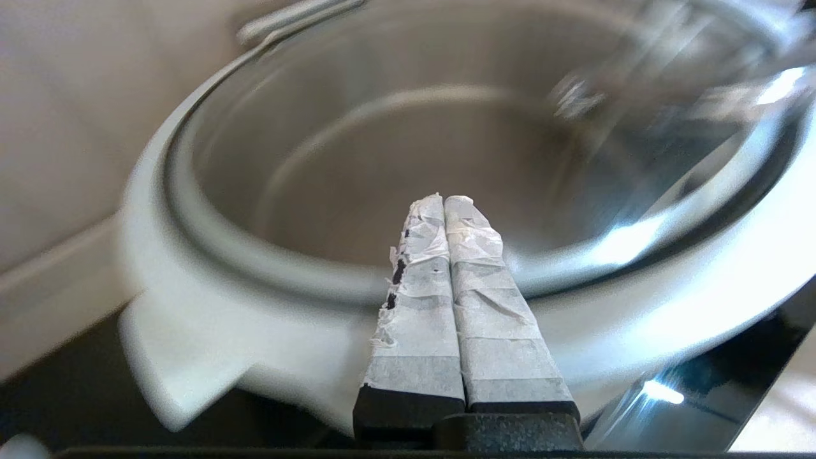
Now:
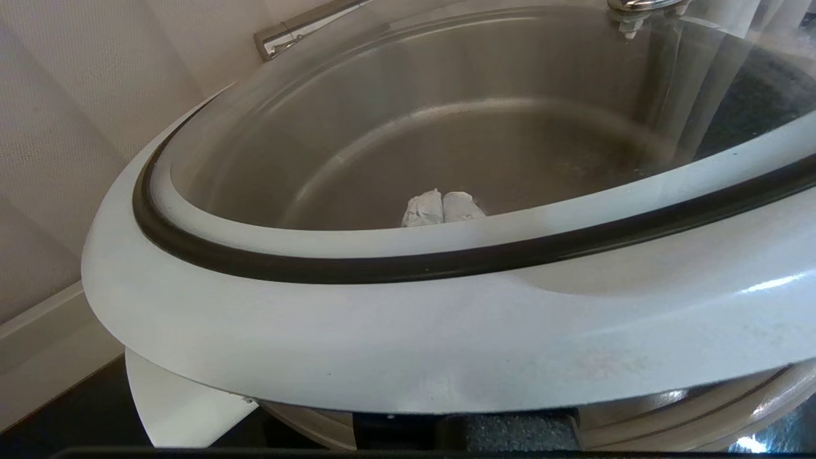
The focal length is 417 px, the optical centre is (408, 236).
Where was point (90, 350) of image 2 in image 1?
[81, 312]
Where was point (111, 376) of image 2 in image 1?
[104, 335]
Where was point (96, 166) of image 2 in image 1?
[80, 138]
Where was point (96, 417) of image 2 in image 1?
[95, 371]
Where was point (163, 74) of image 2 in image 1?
[145, 51]
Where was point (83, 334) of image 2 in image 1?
[72, 297]
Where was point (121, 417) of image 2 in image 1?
[120, 369]
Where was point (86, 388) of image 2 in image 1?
[81, 346]
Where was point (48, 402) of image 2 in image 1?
[44, 359]
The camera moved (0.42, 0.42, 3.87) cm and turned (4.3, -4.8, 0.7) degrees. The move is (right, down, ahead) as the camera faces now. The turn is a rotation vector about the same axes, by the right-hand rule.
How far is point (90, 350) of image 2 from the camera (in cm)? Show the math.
Same point in image 1: (81, 312)
Lens distortion: small
With the camera's turn undone = (81, 312) rotated by (-4.3, 4.8, -0.7) degrees = (130, 343)
Disparity in x = 130 - 90 = 40 px
Pixels from centre = 130 - 408 = -278 px
Depth = (focal length * move right - pixels from centre * move ahead) / disparity = (417 * 0.42 - (-278) * 3.87) / 40 = (175.14 - (-1075.86)) / 40 = 1251 / 40 = 31.3 cm
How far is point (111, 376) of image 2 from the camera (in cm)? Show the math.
Same point in image 1: (104, 335)
Lens distortion: small
With the camera's turn undone = (104, 335) rotated by (-4.3, 4.8, -0.7) degrees = (150, 366)
Disparity in x = 150 - 111 = 39 px
Pixels from centre = 150 - 408 = -258 px
Depth = (focal length * move right - pixels from centre * move ahead) / disparity = (417 * 0.42 - (-258) * 3.87) / 39 = (175.14 - (-998.46)) / 39 = 1173.6 / 39 = 30.1 cm
